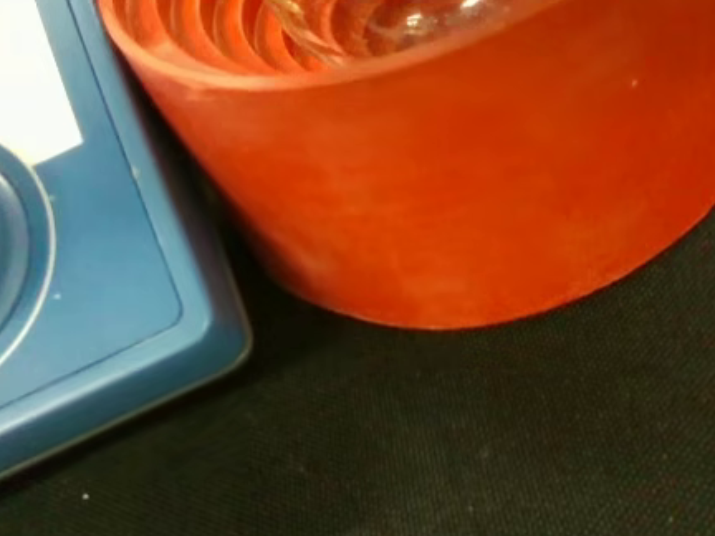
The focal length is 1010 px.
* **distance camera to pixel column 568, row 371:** 14cm
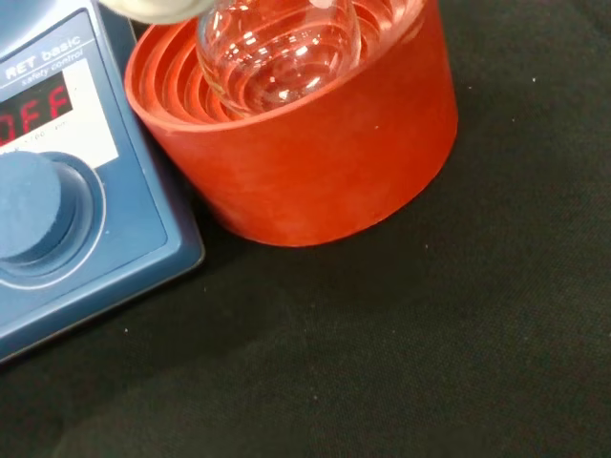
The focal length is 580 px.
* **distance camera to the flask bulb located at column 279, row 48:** 17cm
